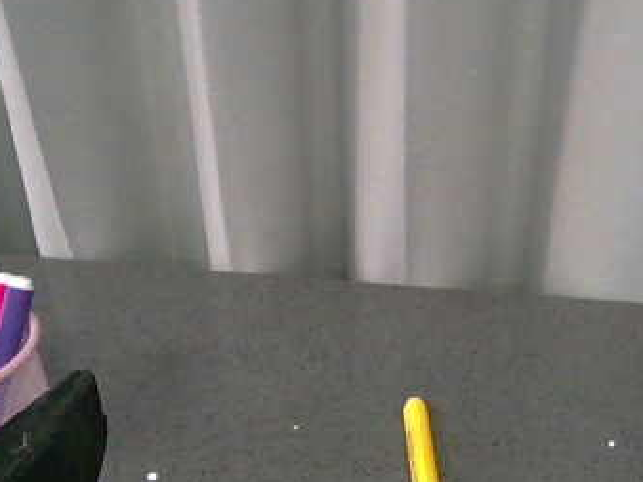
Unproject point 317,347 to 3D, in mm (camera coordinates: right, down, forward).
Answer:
(-3, 81, 580)

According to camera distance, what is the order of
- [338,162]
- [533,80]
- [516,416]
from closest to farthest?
[516,416] → [533,80] → [338,162]

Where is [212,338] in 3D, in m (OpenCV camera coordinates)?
(-0.084, 0.076, 0.596)

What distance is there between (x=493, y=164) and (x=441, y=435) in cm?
22.7

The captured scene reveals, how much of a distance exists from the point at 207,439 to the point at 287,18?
1.020ft

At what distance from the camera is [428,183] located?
60.2 centimetres

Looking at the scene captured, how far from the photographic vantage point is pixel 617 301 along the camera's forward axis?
2.046 ft

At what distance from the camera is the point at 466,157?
1.958 ft

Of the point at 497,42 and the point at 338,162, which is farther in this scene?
the point at 338,162

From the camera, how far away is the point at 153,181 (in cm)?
70.7

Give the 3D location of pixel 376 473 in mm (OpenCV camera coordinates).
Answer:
(34, 143, 468)

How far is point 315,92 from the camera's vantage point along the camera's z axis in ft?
2.009

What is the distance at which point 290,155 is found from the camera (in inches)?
24.93

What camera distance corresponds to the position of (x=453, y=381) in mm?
541

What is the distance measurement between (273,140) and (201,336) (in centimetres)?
16.8

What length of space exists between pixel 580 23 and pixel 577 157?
0.103 m

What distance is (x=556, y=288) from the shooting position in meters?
0.651

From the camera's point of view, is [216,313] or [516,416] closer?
[516,416]

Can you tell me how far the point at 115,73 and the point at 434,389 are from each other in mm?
367

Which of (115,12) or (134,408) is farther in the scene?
(115,12)

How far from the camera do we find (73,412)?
0.302 feet

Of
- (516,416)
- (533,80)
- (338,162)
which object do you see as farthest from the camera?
(338,162)

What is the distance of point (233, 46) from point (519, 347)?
312mm
